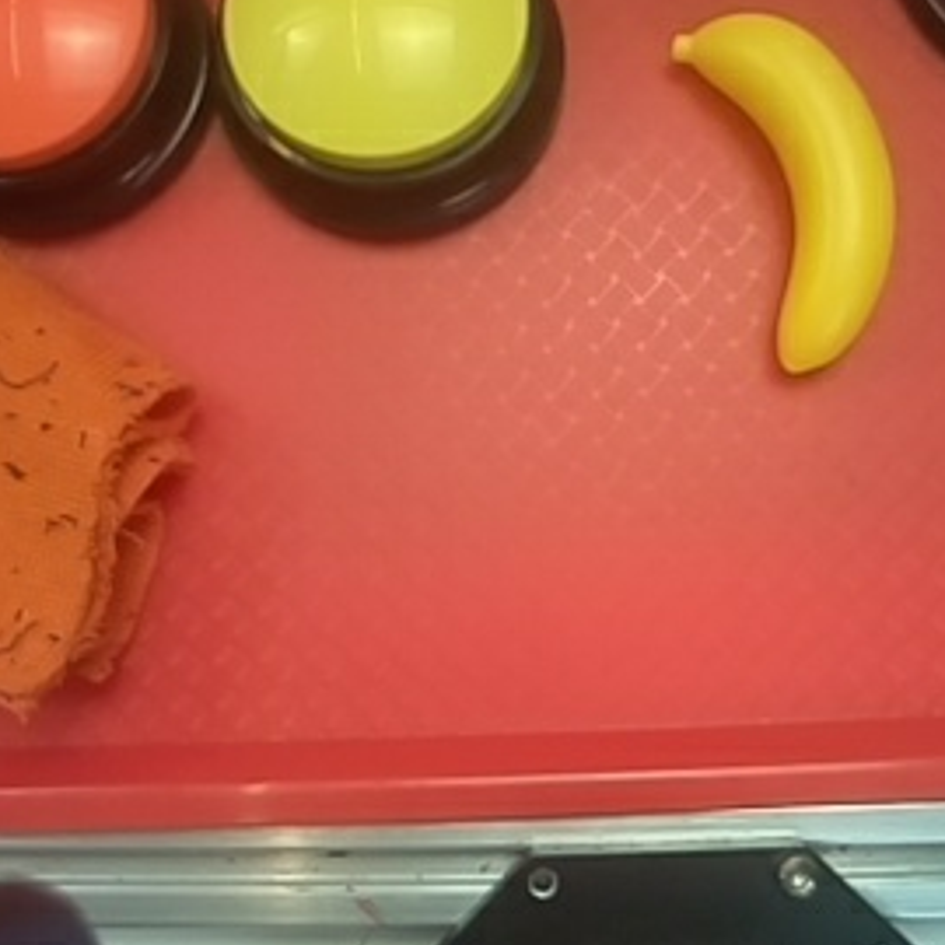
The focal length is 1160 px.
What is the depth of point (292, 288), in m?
0.287
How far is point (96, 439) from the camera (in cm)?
25.1
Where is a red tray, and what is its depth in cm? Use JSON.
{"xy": [558, 624], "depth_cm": 28.5}
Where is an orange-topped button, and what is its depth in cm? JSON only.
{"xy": [19, 33], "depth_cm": 25.6}
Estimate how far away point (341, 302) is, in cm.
28.7
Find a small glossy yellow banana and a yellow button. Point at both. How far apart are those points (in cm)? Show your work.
Small glossy yellow banana: pixel (810, 180), depth: about 27.0 cm
Yellow button: pixel (386, 33), depth: about 25.2 cm
Difference across the image: about 10.1 cm
Depth difference = 27.0 - 25.2 = 1.8 cm
Total distance = sqrt(difference across the image^2 + depth difference^2) = sqrt(10.1^2 + 1.8^2) = 10.3 cm
